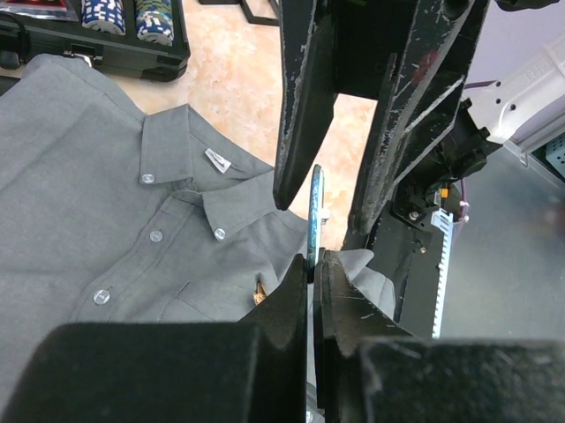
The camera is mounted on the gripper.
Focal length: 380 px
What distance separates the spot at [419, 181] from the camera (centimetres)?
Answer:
That's 56.8 cm.
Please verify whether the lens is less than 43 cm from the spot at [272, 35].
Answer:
No
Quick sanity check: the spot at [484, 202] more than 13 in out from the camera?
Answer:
Yes
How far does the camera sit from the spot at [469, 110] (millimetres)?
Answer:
Depth: 473 mm.
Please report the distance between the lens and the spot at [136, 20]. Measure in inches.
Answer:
Maybe 17.2 in.
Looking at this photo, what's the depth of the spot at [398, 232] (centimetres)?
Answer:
The spot at [398, 232] sits about 53.1 cm away.
